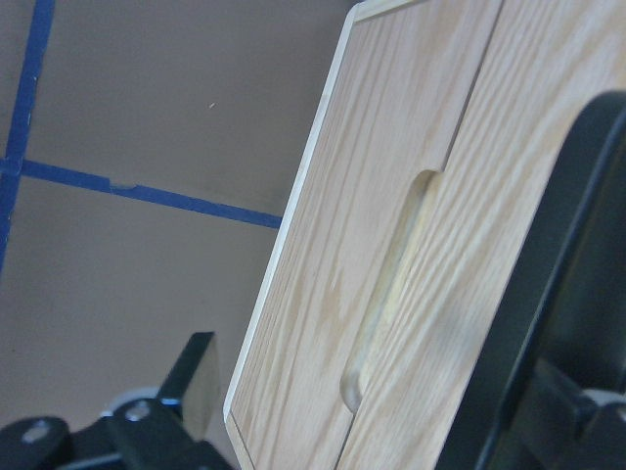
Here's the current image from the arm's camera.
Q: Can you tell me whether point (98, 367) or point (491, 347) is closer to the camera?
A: point (491, 347)
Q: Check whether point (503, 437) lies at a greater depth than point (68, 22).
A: no
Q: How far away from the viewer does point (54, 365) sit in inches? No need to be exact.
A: roughly 12 in
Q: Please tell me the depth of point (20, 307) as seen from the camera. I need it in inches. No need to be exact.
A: roughly 12 in
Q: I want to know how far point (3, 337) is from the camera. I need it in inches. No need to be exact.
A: roughly 12 in
